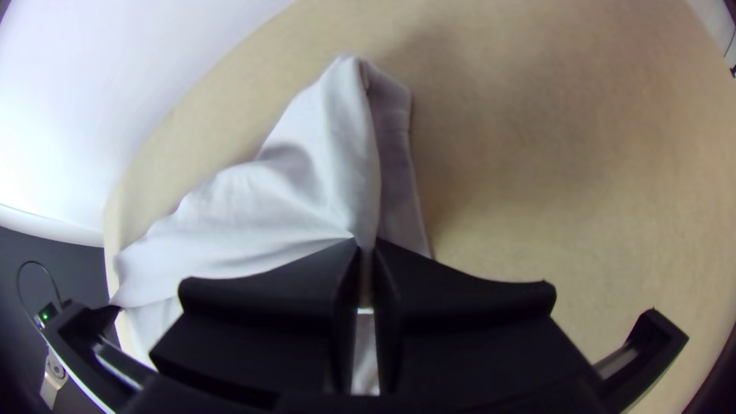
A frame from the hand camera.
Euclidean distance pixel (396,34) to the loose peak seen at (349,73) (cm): 5.5
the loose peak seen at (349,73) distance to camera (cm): 12.3
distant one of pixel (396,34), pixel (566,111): pixel (396,34)
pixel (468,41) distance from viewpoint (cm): 13.0
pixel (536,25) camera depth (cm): 11.3
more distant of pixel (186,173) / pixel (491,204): pixel (186,173)
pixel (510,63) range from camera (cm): 11.7
